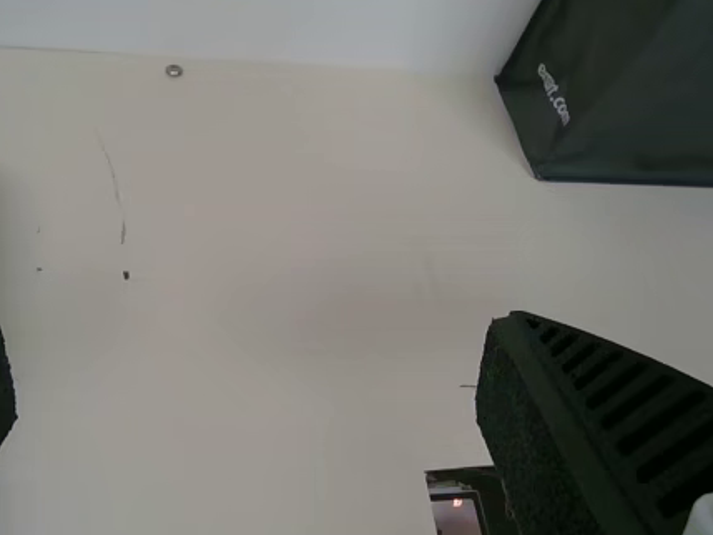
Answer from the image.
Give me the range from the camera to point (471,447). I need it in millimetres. 441 mm.
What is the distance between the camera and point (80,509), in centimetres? 35.1 cm.
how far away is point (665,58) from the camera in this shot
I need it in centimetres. 50.1 cm.
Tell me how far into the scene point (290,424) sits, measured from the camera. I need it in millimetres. 412 mm.
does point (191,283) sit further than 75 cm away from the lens No.
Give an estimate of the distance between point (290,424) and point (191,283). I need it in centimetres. 12.0 cm.
